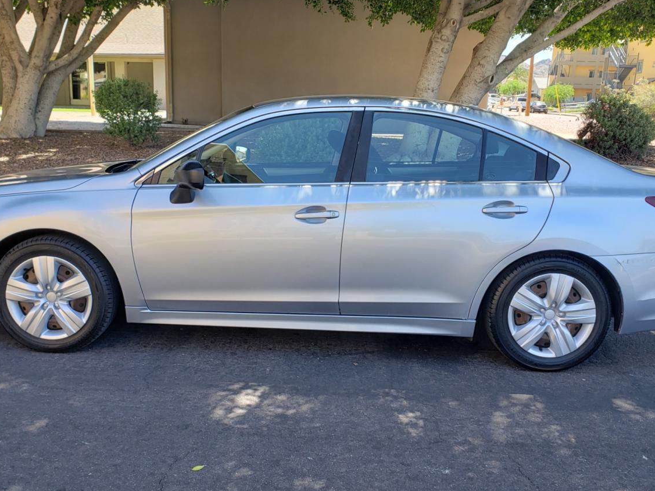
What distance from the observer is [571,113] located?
54.8 meters

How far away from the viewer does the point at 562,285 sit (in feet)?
14.5

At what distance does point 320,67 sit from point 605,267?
1584cm

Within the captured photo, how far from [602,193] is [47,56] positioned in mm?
11826

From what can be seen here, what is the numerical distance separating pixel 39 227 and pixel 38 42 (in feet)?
32.6

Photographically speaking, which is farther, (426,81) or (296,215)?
(426,81)

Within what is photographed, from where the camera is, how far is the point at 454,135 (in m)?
4.58

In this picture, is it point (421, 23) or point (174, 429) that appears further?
point (421, 23)

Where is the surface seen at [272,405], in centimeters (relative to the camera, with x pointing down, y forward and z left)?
(93, 395, 32)

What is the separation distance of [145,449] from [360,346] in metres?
1.96

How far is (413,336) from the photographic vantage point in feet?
17.1

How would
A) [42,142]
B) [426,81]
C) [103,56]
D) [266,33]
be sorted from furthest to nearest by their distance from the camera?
[103,56], [266,33], [42,142], [426,81]

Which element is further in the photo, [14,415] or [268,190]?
[268,190]

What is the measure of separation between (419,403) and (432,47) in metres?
8.14

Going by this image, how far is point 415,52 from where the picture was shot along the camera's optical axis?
1894cm

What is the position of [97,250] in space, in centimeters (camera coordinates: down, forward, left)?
(3, 448, 152)

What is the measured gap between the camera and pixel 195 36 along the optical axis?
65.0 feet

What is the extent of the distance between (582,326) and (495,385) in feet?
2.33

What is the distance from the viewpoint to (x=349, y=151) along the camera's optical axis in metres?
4.51

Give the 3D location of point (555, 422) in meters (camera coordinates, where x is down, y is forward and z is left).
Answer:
(1.00, 3.89, -1.29)

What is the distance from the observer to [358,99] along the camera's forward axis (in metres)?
4.69

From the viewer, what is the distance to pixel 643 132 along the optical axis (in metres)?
12.7

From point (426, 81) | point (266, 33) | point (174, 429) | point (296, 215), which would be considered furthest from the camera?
point (266, 33)
